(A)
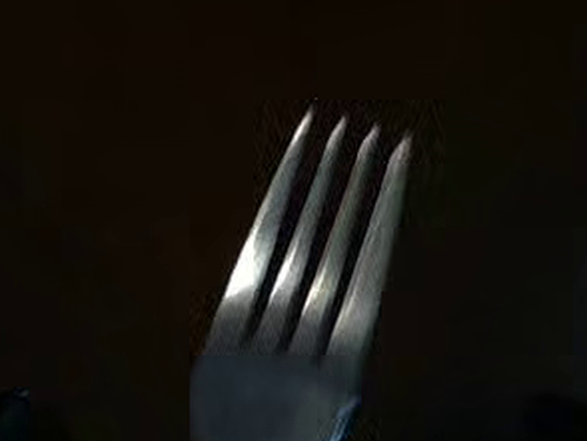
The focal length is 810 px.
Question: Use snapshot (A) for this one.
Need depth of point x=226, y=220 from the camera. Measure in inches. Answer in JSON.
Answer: {"value_in": 4.9}

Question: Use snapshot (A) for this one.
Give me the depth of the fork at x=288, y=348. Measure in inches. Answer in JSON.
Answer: {"value_in": 4.5}

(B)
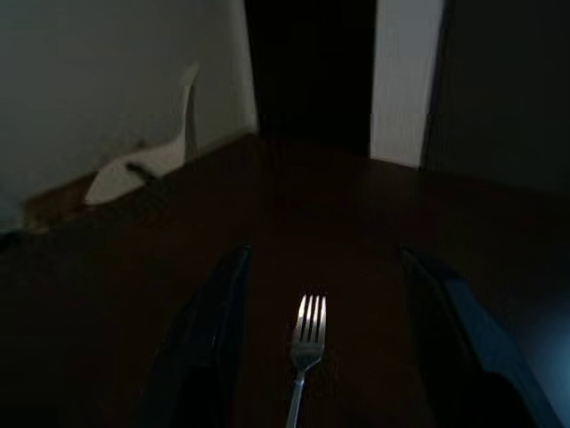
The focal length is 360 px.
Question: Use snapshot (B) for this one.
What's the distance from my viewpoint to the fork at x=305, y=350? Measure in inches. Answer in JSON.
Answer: {"value_in": 9.5}

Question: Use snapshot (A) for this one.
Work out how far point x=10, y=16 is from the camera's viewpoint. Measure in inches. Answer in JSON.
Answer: {"value_in": 5.6}

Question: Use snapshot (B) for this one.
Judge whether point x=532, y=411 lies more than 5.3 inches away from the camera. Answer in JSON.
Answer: {"value": false}

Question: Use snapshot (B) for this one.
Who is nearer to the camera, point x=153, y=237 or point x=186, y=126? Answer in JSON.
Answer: {"value": "point x=153, y=237"}

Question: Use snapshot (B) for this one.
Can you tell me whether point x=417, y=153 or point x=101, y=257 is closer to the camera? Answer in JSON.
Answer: {"value": "point x=101, y=257"}

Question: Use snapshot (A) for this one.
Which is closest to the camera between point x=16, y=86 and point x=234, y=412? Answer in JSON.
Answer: {"value": "point x=234, y=412"}

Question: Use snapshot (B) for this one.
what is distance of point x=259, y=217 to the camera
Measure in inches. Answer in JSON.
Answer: {"value_in": 15.5}

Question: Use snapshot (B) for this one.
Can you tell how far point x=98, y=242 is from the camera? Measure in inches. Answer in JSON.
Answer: {"value_in": 14.7}

